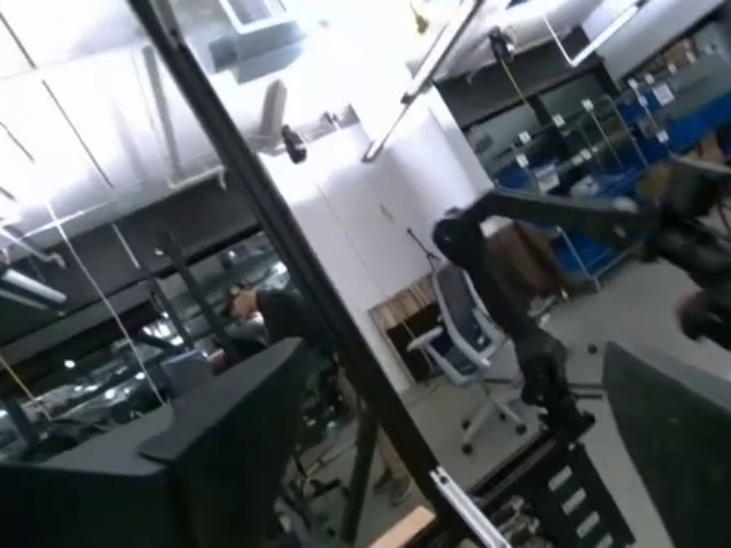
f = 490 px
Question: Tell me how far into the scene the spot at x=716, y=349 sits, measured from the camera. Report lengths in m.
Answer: 2.50

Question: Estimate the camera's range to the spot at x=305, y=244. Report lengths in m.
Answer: 0.70

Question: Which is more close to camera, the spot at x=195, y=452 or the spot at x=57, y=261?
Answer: spot at x=195, y=452

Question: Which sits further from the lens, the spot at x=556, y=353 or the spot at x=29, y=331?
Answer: spot at x=29, y=331

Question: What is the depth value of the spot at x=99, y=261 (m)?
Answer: 4.43

